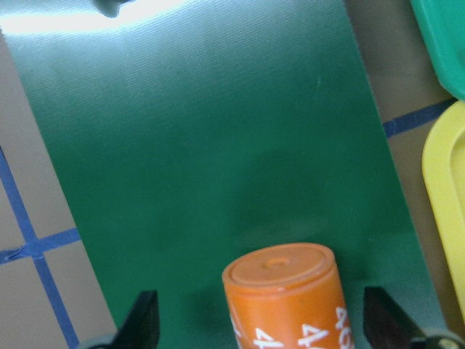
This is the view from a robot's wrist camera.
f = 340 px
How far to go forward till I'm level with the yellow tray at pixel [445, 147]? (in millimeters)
The forward offset of the yellow tray at pixel [445, 147] from the gripper's fingertips along the approach axis is 25 millimeters.
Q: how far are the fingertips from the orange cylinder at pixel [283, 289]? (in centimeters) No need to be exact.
The separation between the fingertips and the orange cylinder at pixel [283, 289] measures 4 centimeters.
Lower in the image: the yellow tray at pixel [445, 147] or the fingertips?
In the image, the fingertips appear lower than the yellow tray at pixel [445, 147].
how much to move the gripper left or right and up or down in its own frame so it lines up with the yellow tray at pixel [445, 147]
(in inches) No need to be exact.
The alignment correction needed for the yellow tray at pixel [445, 147] in the end effector's frame is 4 inches to the right and 3 inches up.
